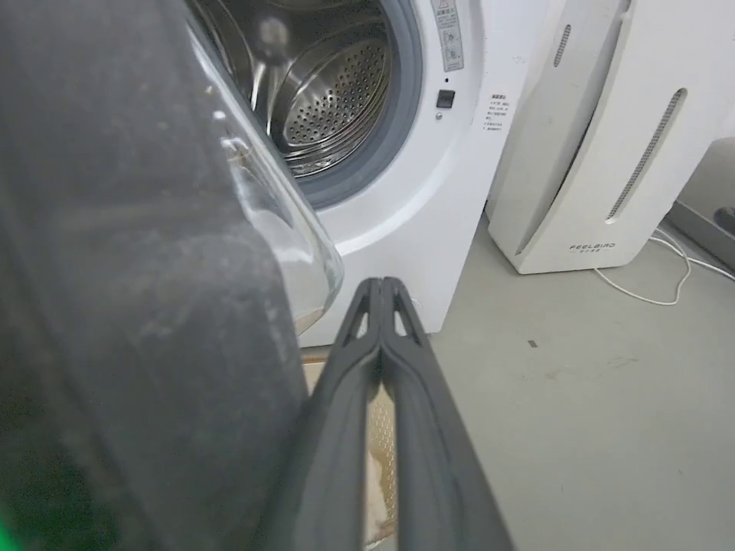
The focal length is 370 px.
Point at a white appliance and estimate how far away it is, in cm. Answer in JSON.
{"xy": [649, 60], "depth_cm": 65.2}
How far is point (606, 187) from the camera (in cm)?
83.3
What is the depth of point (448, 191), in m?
0.546
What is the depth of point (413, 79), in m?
0.445
